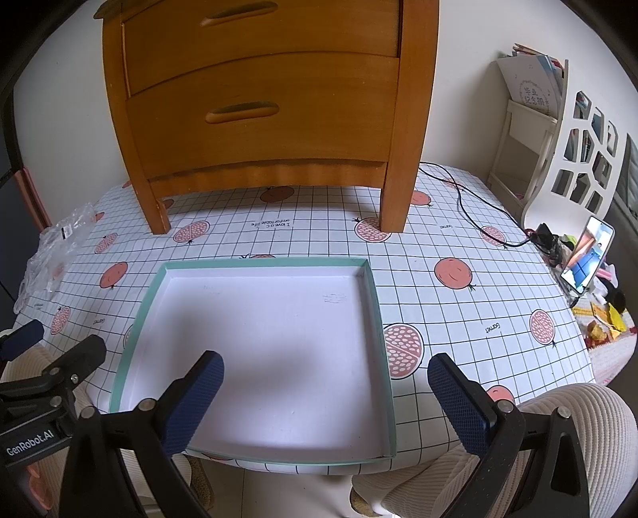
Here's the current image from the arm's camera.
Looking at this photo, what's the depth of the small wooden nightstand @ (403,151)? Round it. 11in
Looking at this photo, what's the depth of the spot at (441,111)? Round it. 21in
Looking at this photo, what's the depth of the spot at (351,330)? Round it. 10in
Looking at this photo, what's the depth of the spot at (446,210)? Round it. 16in
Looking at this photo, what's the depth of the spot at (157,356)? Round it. 9in
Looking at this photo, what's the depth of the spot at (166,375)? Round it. 8in
